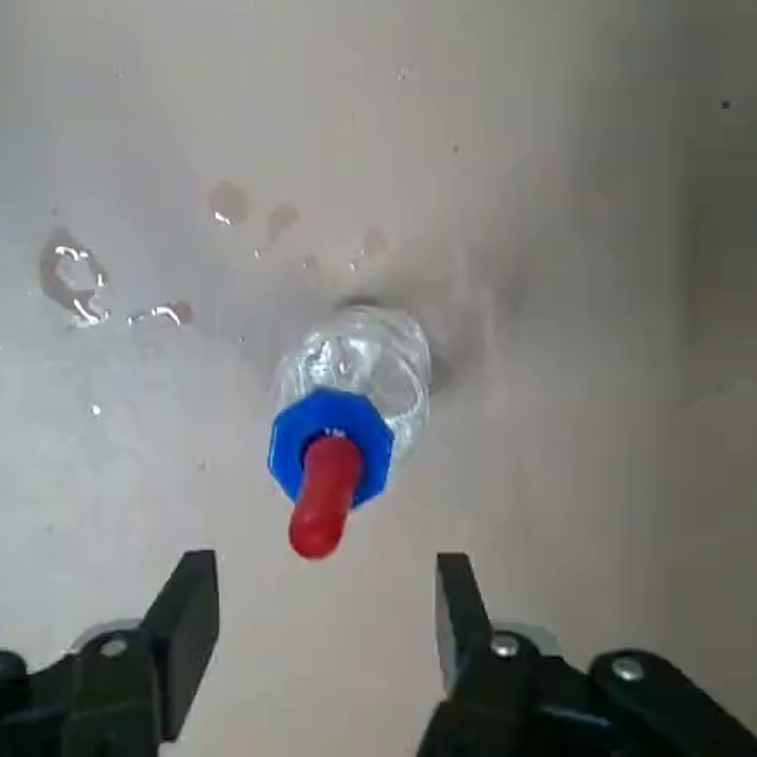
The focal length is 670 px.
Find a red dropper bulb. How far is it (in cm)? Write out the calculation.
Location: (331, 462)
Edges: (301, 492), (350, 503)
Span in the image = sqrt((350 - 301)^2 + (503 - 492)^2) = 50 px
Actual span: about 1.2 cm
Depth = focal length * actual span / span in the image = 670 * 1.2 / 50 = 16.1 cm
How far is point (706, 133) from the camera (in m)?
0.255
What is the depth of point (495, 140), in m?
0.264
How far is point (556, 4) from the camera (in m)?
0.251
